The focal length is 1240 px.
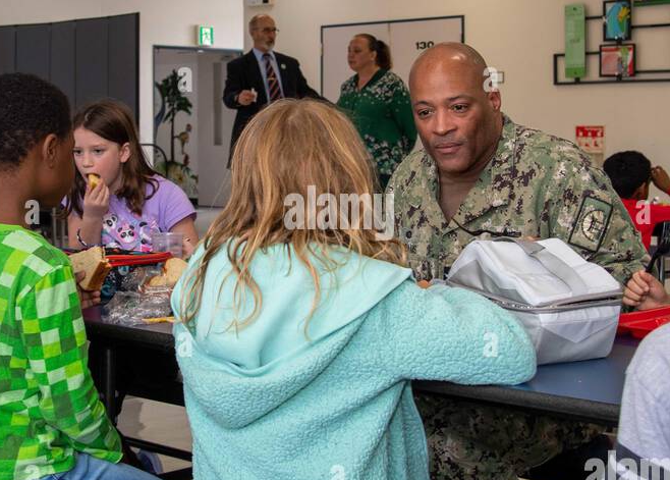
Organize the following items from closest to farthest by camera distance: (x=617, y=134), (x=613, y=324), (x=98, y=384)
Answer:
(x=613, y=324)
(x=98, y=384)
(x=617, y=134)

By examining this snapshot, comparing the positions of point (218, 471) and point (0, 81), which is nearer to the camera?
point (218, 471)

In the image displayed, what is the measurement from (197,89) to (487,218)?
527 inches

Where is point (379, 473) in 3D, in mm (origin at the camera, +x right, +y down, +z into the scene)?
(64, 335, 1772)

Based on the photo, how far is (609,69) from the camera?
10.1m

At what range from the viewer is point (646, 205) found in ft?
16.4

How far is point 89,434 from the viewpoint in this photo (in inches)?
90.0

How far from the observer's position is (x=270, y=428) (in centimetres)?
176

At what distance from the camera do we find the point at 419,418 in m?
1.90

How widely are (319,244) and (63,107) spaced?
0.84 meters

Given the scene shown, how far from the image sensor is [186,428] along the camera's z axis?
472cm

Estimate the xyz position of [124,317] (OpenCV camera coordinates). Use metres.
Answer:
(-0.43, 0.16, 2.52)

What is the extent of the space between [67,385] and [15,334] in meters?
0.13

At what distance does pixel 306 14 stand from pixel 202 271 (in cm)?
1106

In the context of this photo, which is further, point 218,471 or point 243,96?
point 243,96

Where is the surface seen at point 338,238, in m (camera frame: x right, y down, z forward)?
(0.01, 0.00, 1.80)

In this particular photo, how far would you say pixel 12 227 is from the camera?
2243mm

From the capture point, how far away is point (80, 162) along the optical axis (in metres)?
3.65

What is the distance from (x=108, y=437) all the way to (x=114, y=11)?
13.6 meters

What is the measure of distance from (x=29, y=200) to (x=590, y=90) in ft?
27.8

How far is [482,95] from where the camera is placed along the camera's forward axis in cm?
278

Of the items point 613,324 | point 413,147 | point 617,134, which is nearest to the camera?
point 613,324

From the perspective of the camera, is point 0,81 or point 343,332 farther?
point 0,81
